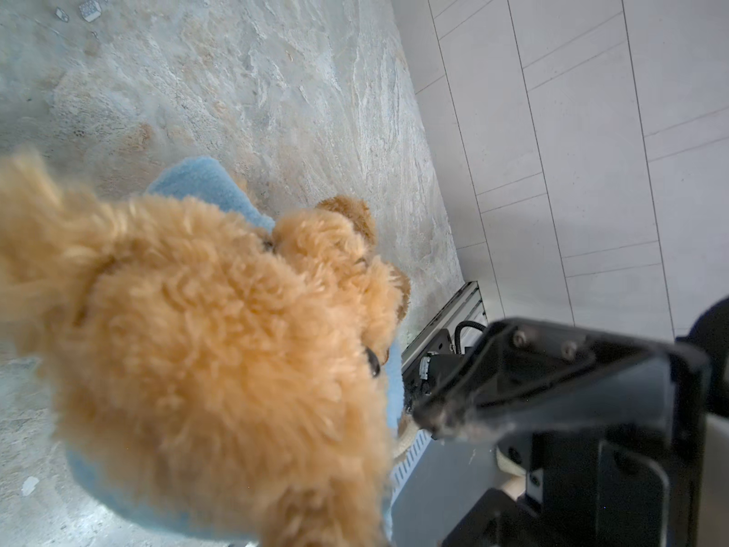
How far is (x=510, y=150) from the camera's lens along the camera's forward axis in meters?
0.662

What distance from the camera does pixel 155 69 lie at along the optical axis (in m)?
0.251

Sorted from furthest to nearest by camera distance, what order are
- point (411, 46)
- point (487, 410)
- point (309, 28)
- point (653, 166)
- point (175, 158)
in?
point (411, 46)
point (653, 166)
point (309, 28)
point (175, 158)
point (487, 410)

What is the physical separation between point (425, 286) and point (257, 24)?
1.407 ft

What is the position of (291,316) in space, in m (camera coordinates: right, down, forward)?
(-0.016, 0.009, 0.063)

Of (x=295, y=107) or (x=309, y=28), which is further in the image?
(x=309, y=28)

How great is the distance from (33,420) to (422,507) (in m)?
0.475

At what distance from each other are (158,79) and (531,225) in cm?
67.5

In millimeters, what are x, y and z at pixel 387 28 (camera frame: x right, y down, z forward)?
(37, -423, 602)

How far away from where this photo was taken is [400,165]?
1.848 feet

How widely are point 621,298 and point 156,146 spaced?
0.782m

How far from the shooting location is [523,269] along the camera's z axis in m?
0.715

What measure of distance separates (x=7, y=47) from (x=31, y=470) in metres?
0.251

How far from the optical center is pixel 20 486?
5.82 inches

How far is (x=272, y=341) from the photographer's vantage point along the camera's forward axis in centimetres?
6.0

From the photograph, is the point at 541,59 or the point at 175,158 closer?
the point at 175,158

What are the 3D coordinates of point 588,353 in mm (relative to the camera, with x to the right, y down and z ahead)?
(83, 29, 125)

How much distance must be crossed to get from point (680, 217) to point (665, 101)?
0.171 meters

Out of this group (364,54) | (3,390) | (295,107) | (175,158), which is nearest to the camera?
(3,390)

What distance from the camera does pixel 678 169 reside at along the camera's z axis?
558 millimetres

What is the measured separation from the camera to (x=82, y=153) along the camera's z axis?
200mm

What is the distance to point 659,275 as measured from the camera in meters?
0.605

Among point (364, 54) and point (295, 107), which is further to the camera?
point (364, 54)
